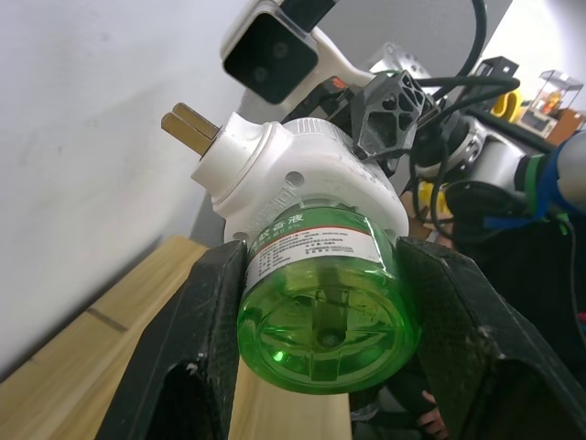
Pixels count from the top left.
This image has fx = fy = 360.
the green liquid bottle est. width:
1.4 inches
camera-to-green liquid bottle distance:
3.1 inches
